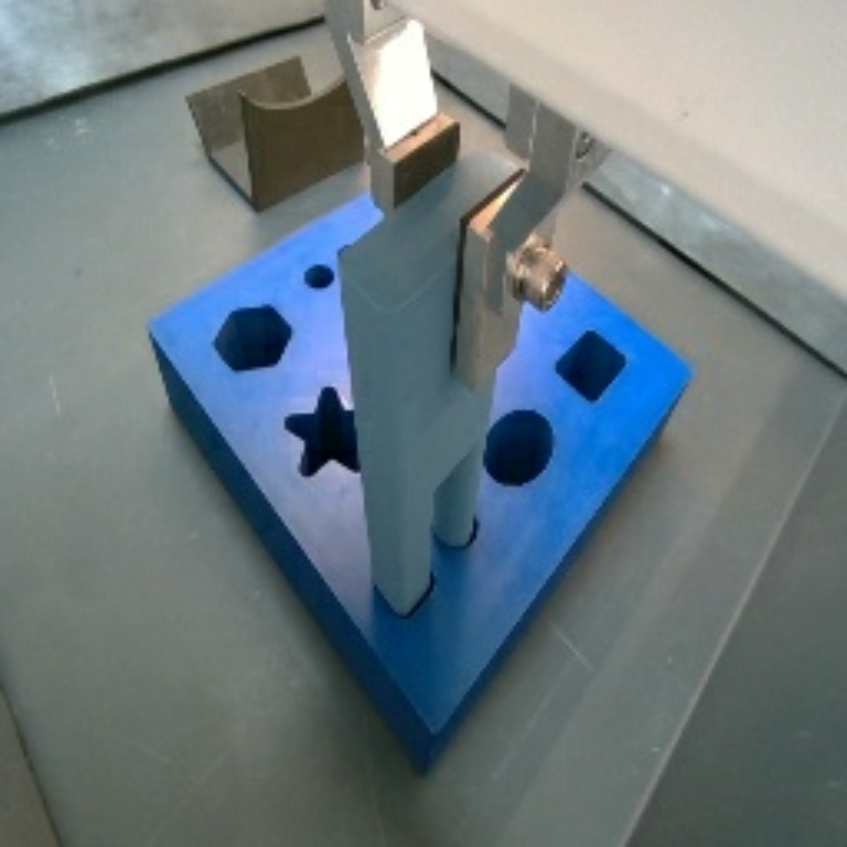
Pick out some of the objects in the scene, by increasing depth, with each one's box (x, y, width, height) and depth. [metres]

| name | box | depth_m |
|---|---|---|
| blue shape sorter block | [149, 195, 542, 573] | 0.330 |
| brown metal bracket | [189, 56, 175, 156] | 0.410 |

